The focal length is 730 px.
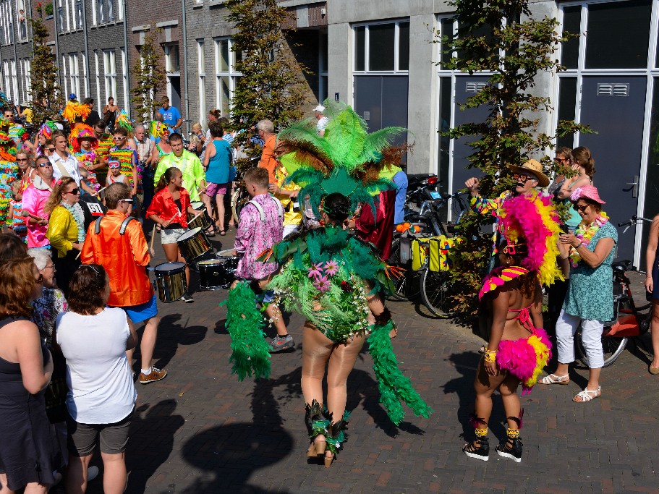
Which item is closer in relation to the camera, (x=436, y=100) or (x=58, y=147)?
(x=58, y=147)

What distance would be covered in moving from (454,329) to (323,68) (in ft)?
38.6

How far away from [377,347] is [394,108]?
10.2 meters

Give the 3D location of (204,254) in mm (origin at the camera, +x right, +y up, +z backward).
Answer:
(-1497, -87, -8738)

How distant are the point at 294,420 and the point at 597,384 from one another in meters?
2.66

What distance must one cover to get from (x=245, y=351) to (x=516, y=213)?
6.99 ft

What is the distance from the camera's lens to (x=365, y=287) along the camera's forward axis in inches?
198

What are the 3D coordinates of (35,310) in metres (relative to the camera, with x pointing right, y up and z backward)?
(-1.91, -0.41, -4.75)

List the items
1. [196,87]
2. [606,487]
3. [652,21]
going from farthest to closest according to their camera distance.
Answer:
[196,87] → [652,21] → [606,487]

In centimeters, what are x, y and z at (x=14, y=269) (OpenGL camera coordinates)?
(-176, -12, -408)

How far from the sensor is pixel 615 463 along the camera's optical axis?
17.0 ft

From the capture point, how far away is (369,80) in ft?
50.6

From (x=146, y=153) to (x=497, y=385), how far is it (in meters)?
10.7

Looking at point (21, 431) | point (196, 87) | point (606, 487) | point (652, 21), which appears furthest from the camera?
point (196, 87)

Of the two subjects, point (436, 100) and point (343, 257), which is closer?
point (343, 257)

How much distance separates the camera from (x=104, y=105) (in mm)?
34361

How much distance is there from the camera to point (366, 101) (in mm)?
15596

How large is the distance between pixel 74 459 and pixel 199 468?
1033 mm

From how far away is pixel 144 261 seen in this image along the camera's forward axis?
6340mm

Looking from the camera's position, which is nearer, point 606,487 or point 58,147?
point 606,487

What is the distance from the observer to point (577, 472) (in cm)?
507

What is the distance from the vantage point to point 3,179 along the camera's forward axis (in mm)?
10057

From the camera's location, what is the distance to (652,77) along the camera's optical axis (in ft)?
31.6
